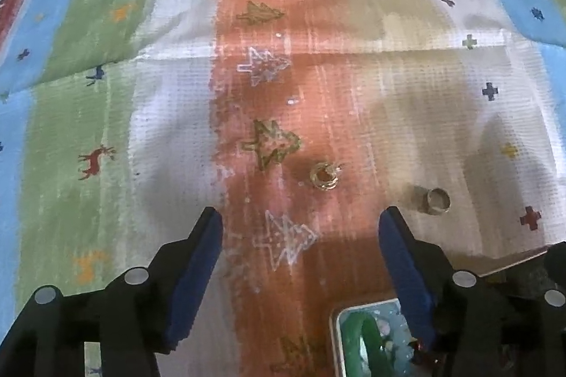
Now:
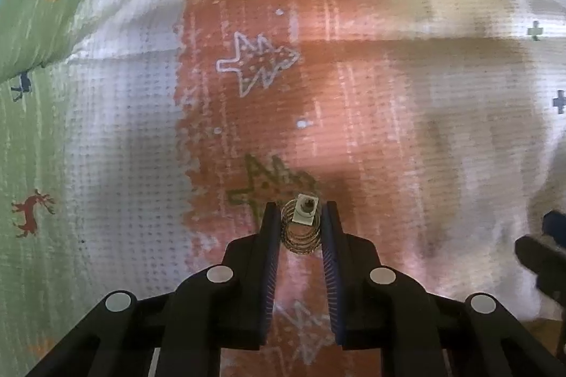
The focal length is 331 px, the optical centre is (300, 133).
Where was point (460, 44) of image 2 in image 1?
[404, 54]
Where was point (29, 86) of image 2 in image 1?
[102, 75]
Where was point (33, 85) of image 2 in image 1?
[105, 75]
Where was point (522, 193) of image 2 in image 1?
[456, 155]
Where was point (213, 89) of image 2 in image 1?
[235, 81]
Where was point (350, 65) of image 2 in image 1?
[323, 67]
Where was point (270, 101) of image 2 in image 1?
[271, 88]
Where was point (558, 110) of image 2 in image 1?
[489, 97]
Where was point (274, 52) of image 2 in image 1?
[274, 60]
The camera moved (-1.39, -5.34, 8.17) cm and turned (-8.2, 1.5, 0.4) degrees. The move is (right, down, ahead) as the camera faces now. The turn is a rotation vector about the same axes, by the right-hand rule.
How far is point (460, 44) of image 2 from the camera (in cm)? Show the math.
Same point in image 1: (404, 54)
Lens distortion: too large to triangulate
Depth by eye ≈ 17.8 cm
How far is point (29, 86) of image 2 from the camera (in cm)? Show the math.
Same point in image 1: (102, 75)
Lens distortion: too large to triangulate
Depth by eye ≈ 15.0 cm
